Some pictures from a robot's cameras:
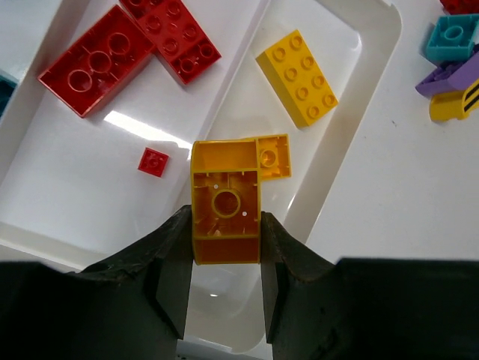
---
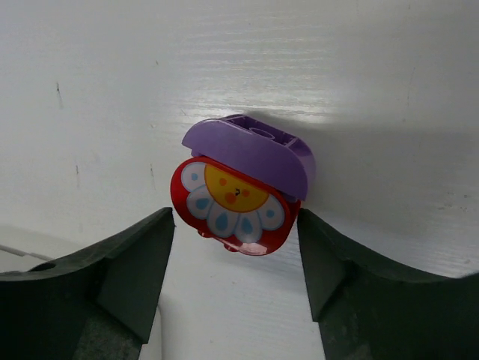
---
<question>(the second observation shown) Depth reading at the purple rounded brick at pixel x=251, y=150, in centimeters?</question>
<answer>12</answer>
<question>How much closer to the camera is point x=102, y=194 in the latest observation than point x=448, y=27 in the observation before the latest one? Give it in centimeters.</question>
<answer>5</answer>
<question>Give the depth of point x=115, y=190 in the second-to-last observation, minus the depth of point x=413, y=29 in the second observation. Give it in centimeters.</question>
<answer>8</answer>
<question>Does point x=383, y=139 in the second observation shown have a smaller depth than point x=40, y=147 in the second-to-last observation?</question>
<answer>Yep</answer>
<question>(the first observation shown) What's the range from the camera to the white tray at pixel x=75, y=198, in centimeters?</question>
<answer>20</answer>
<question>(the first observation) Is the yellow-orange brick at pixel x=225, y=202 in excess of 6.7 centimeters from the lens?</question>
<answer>Yep</answer>
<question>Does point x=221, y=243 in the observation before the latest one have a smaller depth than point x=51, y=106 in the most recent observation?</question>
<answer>Yep</answer>
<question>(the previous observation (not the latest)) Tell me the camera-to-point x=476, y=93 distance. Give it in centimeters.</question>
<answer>25</answer>
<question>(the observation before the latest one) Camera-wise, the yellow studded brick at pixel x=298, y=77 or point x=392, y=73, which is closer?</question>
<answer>yellow studded brick at pixel x=298, y=77</answer>
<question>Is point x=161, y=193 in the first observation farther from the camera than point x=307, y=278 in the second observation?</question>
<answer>Yep</answer>
